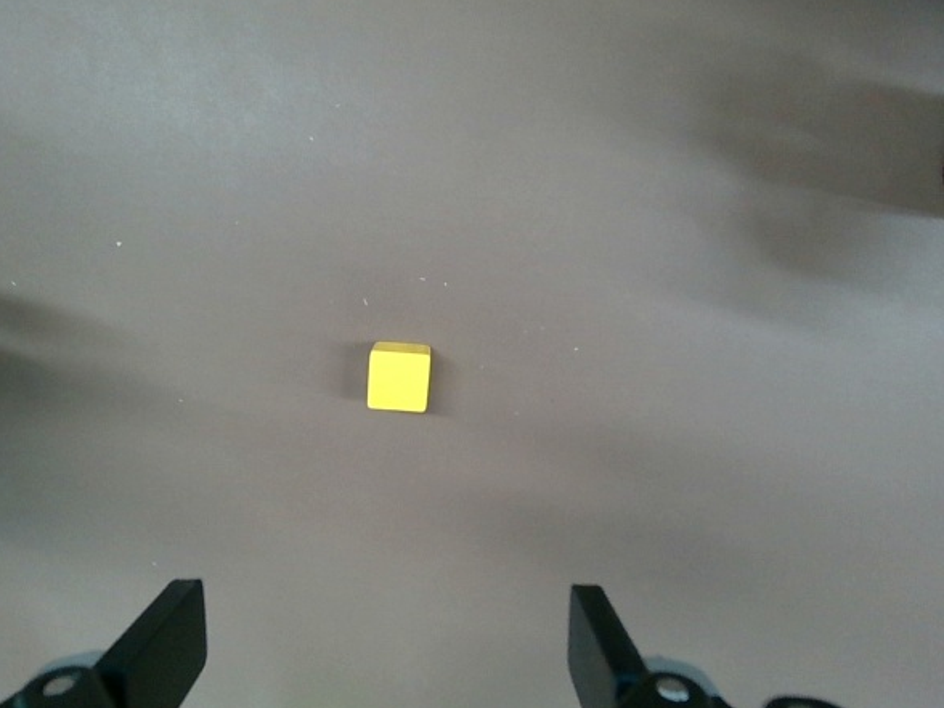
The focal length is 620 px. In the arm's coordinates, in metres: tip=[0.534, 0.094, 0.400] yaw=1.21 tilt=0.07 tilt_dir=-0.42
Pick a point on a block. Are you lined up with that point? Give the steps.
Block: at (398, 378)
Going straight down, the gripper lands at: (418, 364)
Offset right in the picture ≈ -0.016 m
Offset up in the picture ≈ -0.010 m
Picture right, in the arm's axes = (cos(yaw), sin(yaw)) = (cos(1.21), sin(1.21)) = (0.353, 0.936)
Picture up, in the arm's axes = (-sin(yaw), cos(yaw)) = (-0.936, 0.353)
Move = offset right * picture right + offset up * picture up = -0.016 * (0.353, 0.936) + (-0.010) * (-0.936, 0.353) = (0.004, -0.019) m
Goal = tip + move = (0.534, 0.094) + (0.004, -0.019) = (0.538, 0.075) m
Length of the move = sqrt(0.004^2 + (-0.019)^2) = 0.019 m
Lined up (within 0.02 m)? 0.019 < 0.02, so yes
